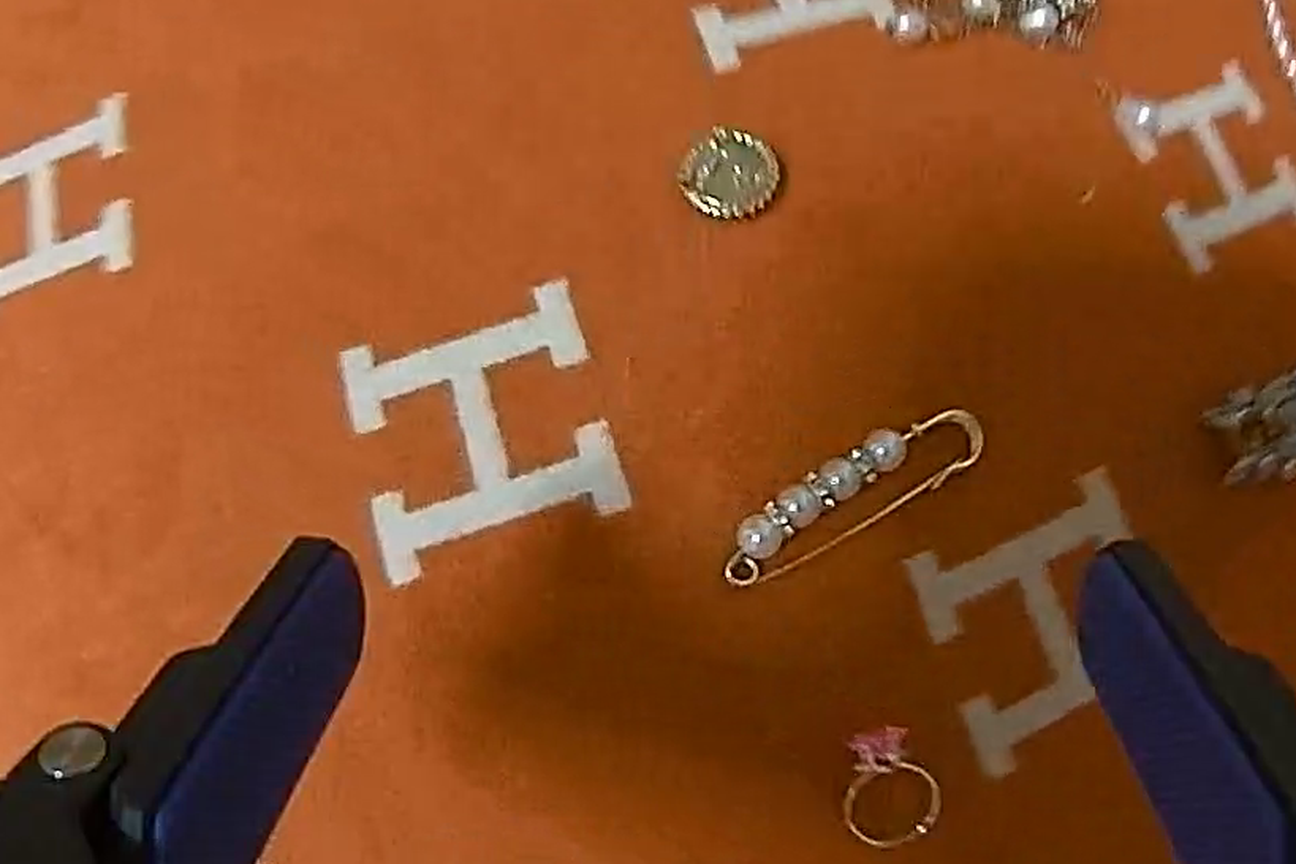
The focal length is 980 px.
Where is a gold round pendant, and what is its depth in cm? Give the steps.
Location: (730, 173)
Edges: (695, 211), (766, 141)
Apparent size = √((766 - 695)² + (211 - 141)²) = 100 px
Actual size ≈ 2.0 cm
Distance from the camera = focal length × actual size / apparent size = 980 × 2.0 / 100 = 19.6 cm
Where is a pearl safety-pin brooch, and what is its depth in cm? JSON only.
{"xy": [852, 494], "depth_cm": 17.0}
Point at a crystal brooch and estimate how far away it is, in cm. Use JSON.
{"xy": [1287, 423], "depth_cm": 17.2}
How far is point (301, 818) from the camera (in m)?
0.14
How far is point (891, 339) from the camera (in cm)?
18.4
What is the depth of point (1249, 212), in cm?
20.3
